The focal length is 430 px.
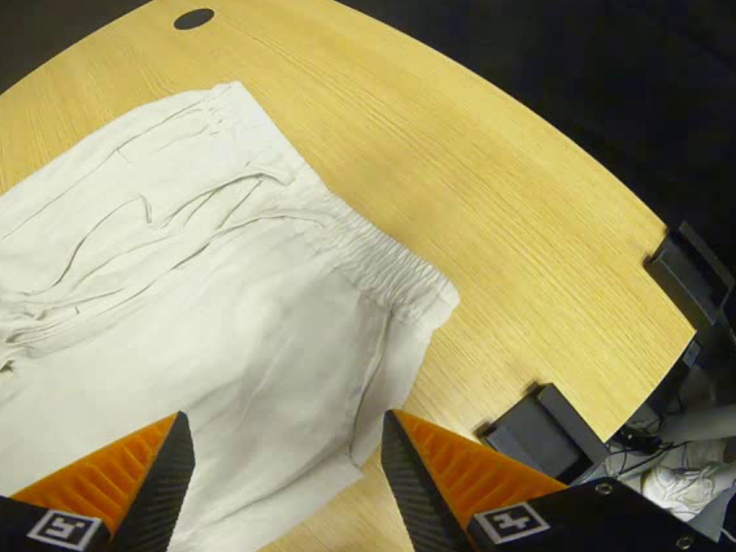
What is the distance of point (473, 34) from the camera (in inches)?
24.90

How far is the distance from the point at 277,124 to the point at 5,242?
0.894 feet

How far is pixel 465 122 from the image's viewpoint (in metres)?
0.316

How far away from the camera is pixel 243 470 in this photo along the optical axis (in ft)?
0.665

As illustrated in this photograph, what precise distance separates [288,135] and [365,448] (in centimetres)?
26.0

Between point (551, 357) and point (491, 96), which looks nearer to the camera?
point (551, 357)

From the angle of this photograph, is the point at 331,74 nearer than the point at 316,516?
No

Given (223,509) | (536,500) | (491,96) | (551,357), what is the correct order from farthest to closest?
(491,96), (551,357), (223,509), (536,500)

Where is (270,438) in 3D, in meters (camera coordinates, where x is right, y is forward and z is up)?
(-0.050, 0.212, -0.104)

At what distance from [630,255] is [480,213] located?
0.421 ft

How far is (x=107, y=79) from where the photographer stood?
1.132 ft

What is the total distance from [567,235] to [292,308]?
202 mm

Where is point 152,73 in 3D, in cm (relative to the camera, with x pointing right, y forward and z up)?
(-21.8, 34.6, 24.4)

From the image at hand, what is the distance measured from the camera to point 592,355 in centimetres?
24.6

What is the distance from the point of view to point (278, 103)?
0.323 meters

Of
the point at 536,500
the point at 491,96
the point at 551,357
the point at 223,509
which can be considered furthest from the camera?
the point at 491,96

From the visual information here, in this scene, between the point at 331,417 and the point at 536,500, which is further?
the point at 331,417

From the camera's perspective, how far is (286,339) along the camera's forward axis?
0.234 m

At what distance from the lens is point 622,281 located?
0.265 meters

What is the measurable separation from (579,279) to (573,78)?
0.617 metres

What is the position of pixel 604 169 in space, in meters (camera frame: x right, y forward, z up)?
(0.204, 0.298, 0.092)

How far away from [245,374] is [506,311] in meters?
0.166

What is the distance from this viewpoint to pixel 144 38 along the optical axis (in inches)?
14.72
